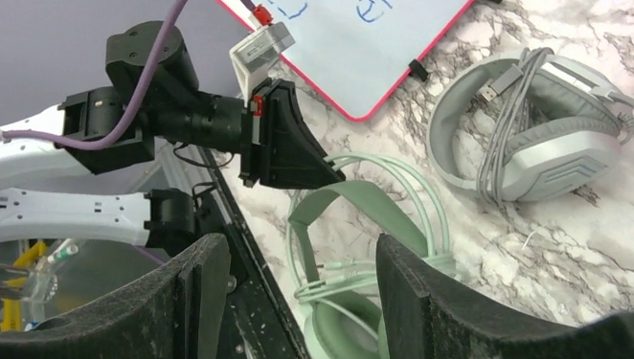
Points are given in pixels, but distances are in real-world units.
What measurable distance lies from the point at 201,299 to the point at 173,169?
2.543ft

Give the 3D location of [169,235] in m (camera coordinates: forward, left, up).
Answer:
(0.589, 0.211, -0.081)

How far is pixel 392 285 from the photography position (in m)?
0.113

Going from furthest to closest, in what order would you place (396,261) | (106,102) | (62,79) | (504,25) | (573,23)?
(62,79) → (504,25) → (573,23) → (106,102) → (396,261)

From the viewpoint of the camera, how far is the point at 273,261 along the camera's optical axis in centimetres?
63.5

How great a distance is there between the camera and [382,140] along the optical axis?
61.4 centimetres

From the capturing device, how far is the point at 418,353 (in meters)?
0.084

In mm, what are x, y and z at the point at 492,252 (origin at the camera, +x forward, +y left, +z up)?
(480, -204, -85)

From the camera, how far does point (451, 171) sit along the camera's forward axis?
0.506 meters

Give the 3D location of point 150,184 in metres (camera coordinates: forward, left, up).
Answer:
(0.862, 0.346, -0.010)

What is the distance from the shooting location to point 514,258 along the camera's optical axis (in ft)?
1.529

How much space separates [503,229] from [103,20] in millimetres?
673

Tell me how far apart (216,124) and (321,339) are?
0.737 ft

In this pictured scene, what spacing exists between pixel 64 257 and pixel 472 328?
105.8 centimetres

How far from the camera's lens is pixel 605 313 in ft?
1.330

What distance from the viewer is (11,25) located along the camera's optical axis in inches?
24.45

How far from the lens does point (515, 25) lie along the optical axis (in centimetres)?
57.4

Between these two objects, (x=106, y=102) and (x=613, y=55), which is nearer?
(x=106, y=102)

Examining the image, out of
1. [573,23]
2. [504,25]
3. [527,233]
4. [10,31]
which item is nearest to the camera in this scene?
[527,233]

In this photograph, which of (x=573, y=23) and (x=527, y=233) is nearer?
(x=527, y=233)

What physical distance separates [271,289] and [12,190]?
36.1cm

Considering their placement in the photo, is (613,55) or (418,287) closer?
(418,287)

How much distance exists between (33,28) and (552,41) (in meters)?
0.749
